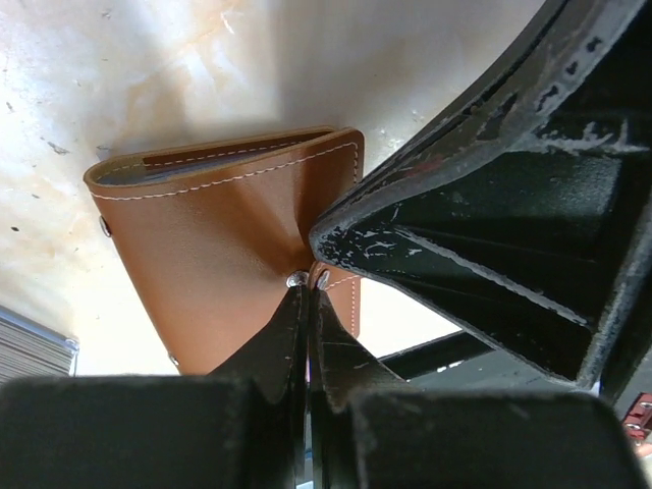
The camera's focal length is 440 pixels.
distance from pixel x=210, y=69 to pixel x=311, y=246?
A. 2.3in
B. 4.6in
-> A
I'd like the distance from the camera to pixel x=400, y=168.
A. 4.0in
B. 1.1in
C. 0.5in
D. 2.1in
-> A
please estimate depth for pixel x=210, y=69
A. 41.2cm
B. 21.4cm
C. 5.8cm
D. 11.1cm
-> D
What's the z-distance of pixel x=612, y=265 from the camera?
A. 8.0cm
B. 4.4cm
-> A
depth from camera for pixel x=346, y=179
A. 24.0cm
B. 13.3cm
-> B
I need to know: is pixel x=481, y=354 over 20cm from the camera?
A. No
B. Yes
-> B
